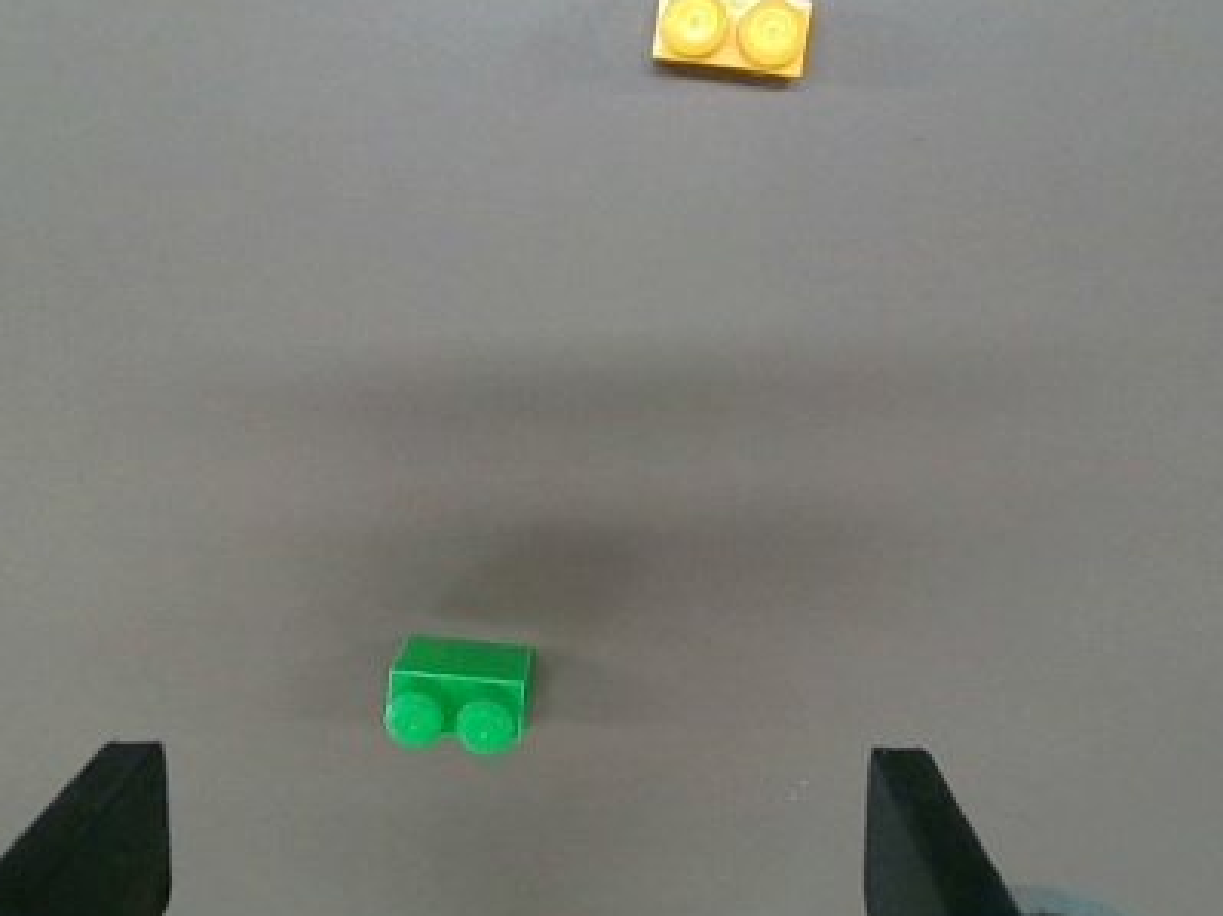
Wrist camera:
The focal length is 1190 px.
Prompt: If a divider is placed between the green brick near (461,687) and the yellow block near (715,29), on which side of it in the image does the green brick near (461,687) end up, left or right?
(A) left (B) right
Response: (A) left

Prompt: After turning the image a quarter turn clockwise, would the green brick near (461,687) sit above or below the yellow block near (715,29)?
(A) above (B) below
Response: (A) above

